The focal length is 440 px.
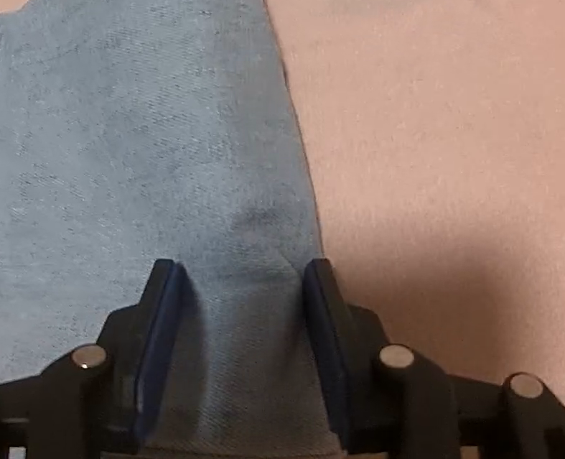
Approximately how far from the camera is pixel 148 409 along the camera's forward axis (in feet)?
0.25

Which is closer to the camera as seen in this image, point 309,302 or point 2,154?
point 309,302

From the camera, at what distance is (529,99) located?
14.4 cm

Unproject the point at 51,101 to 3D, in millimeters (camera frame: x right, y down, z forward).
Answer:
(-90, -47, 150)

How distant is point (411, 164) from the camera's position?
0.471 ft

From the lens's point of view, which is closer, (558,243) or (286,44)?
(558,243)

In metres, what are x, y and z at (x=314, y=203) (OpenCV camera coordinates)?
(0.010, -0.008, 0.141)

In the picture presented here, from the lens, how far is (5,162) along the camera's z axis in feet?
0.50

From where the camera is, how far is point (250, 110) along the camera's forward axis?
13.5 centimetres

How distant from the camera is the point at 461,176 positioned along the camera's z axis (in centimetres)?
14.1

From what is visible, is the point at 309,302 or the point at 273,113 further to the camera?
the point at 273,113

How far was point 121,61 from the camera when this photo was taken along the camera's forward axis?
0.450ft

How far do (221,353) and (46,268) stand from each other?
0.243ft

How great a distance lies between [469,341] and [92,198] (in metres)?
0.13

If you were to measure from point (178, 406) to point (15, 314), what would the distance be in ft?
0.25

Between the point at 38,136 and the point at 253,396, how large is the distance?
4.85 inches

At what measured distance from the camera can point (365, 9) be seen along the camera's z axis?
16.2 centimetres

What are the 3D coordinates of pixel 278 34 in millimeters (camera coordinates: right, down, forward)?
(-1, -77, 163)

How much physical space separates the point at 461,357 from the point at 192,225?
0.302 feet

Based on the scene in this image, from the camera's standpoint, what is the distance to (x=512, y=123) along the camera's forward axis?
0.469 ft

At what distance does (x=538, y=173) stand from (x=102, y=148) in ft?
0.50
